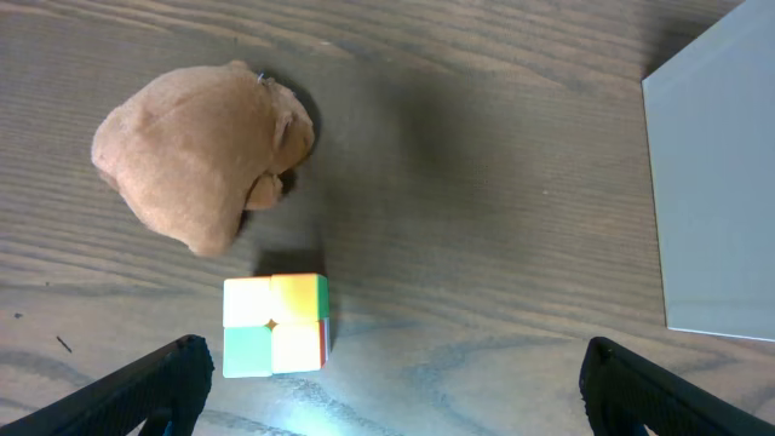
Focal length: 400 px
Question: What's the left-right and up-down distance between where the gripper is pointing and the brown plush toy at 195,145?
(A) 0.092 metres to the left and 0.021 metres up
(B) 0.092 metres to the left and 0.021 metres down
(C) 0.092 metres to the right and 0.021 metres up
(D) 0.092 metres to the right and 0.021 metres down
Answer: A

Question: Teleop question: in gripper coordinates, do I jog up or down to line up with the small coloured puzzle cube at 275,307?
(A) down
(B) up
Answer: A

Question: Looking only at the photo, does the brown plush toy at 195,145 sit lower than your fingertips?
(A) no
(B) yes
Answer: A

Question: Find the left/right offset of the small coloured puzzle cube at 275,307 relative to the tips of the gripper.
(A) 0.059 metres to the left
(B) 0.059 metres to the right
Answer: A

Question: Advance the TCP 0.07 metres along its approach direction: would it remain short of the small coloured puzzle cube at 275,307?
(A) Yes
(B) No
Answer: A

